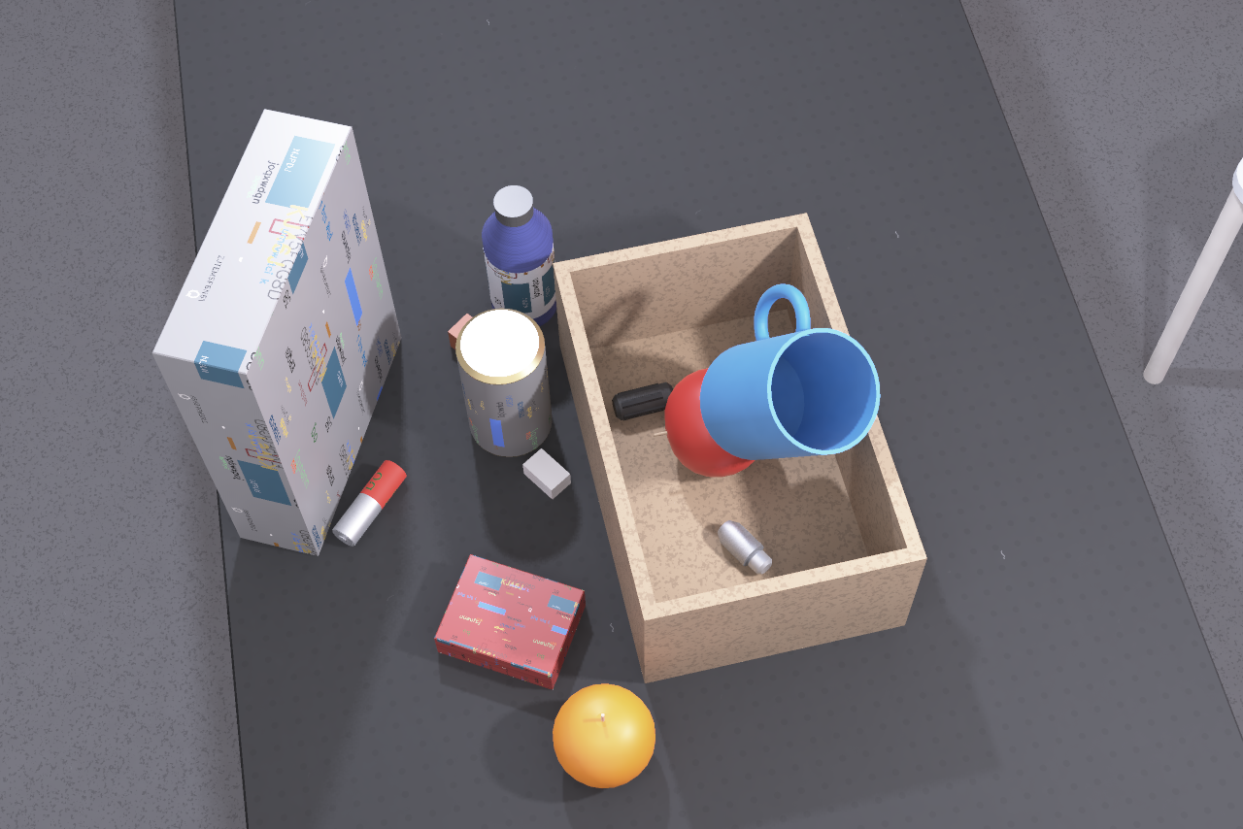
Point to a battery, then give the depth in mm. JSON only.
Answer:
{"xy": [369, 503], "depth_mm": 1338}

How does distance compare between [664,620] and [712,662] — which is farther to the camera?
[712,662]

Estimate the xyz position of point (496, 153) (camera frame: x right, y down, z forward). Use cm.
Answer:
(-10.9, -22.8, 152.6)

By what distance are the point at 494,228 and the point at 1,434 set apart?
131.8cm

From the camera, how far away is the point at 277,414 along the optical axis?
1.173 metres

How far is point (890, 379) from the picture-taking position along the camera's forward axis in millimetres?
1409

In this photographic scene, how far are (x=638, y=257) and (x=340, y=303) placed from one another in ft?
0.754

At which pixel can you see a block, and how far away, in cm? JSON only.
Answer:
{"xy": [547, 474], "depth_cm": 135.3}

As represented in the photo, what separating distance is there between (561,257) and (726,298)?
0.156 meters

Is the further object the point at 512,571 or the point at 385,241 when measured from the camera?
the point at 385,241

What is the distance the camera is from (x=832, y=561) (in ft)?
4.355

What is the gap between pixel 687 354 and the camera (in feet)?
4.656

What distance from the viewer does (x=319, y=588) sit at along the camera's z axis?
1.326 meters

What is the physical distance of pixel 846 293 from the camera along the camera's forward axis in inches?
57.07

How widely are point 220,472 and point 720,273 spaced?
413mm

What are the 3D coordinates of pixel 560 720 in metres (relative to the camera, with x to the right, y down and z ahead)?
(-0.042, 0.214, 1.216)

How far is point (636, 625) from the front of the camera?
4.102 feet

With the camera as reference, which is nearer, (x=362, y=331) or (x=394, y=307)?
(x=362, y=331)

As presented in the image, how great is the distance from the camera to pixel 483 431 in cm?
134.9
